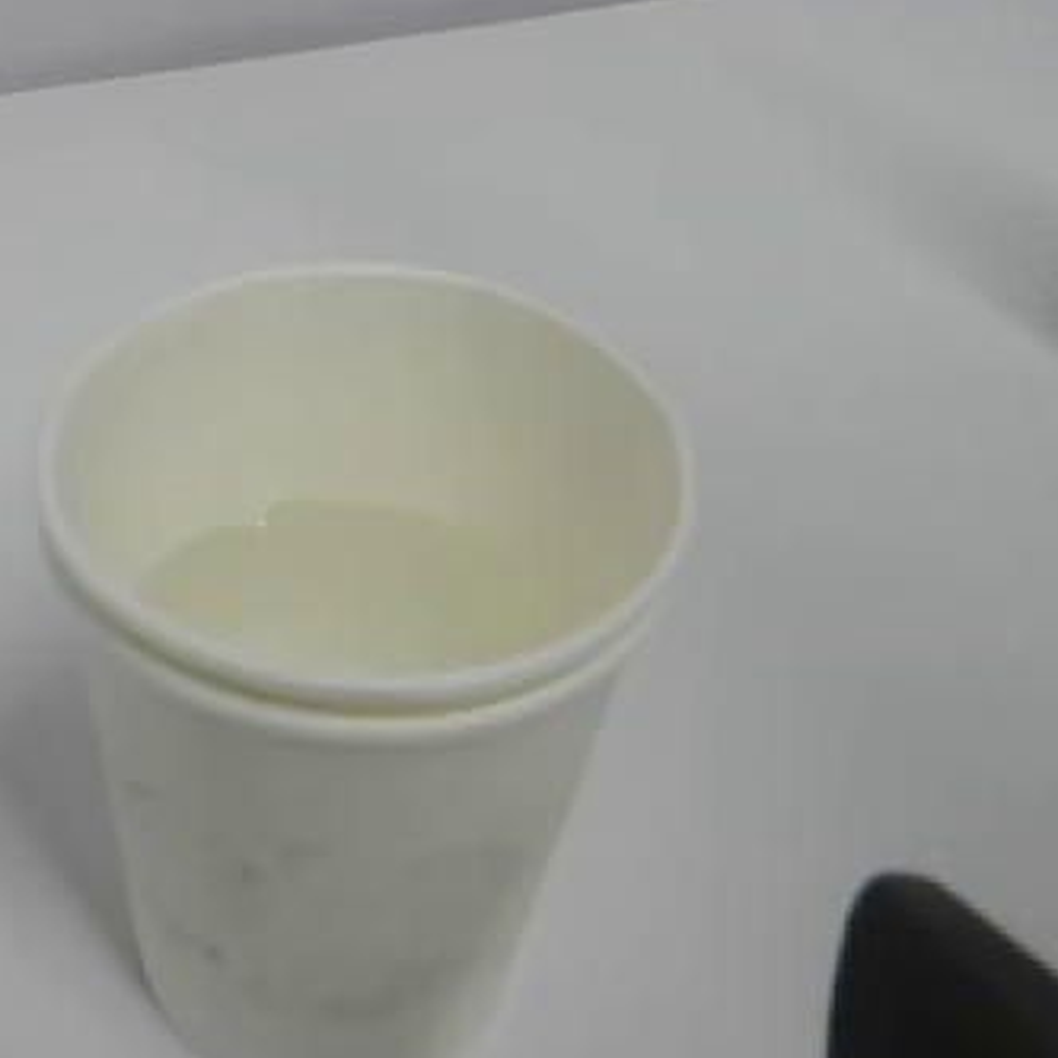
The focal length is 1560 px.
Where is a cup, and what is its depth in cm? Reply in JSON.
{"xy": [339, 760], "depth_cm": 14.8}
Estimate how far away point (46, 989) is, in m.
0.21
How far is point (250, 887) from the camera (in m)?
0.17
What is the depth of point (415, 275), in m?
0.19
